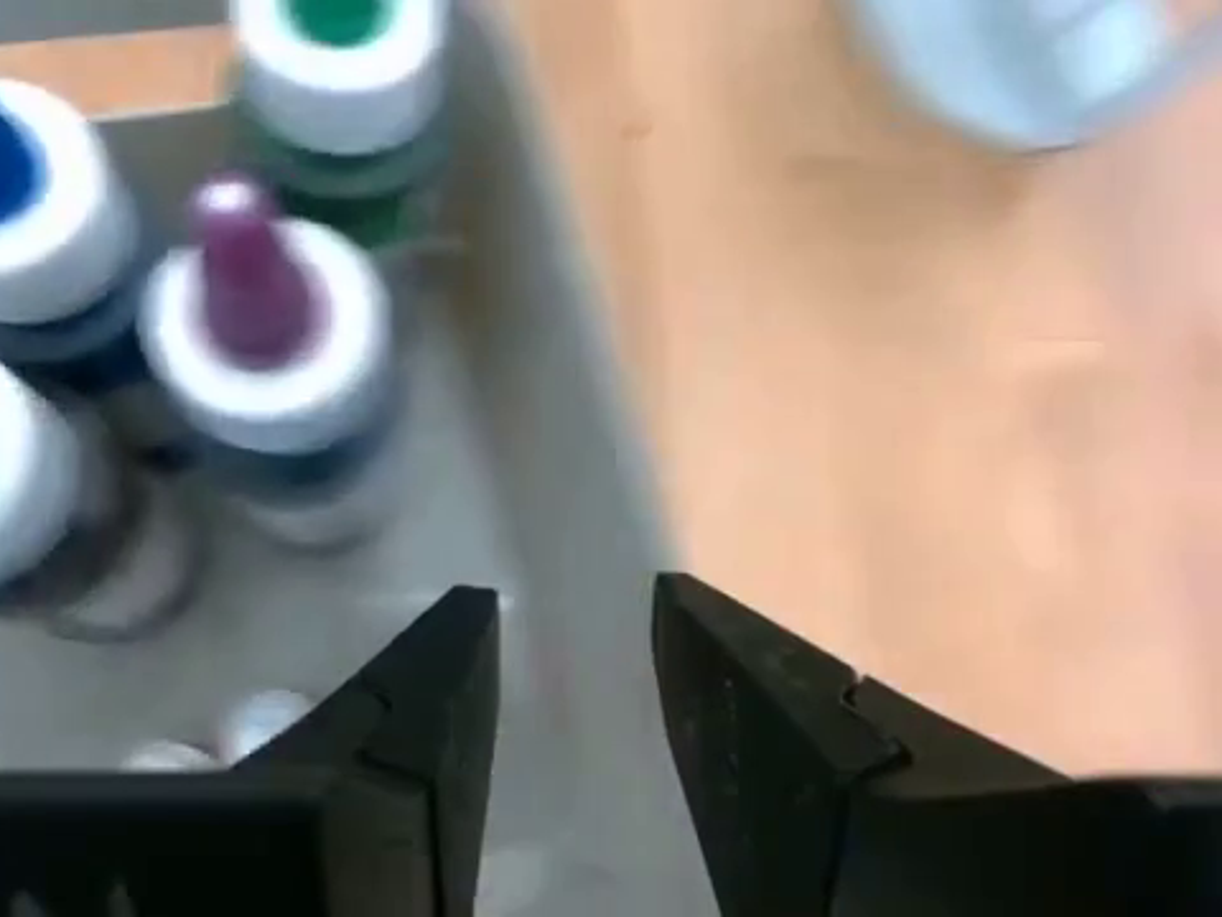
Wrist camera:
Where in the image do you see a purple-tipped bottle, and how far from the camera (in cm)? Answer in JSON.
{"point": [253, 332], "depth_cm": 9.4}
